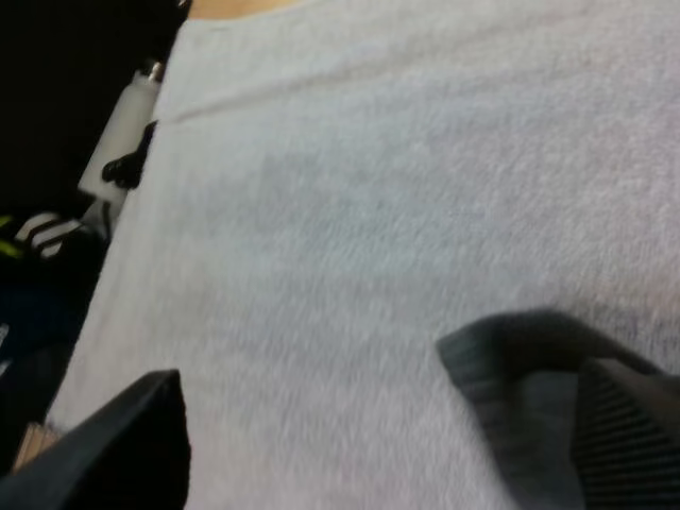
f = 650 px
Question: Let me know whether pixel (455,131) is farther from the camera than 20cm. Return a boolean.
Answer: true

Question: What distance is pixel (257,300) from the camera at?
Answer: approximately 44.2cm

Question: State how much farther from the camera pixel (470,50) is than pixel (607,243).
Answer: approximately 9.0cm

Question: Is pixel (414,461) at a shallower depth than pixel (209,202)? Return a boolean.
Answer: true

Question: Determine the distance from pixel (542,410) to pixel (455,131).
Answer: approximately 17.7cm

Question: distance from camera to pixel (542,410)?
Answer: approximately 29.5cm

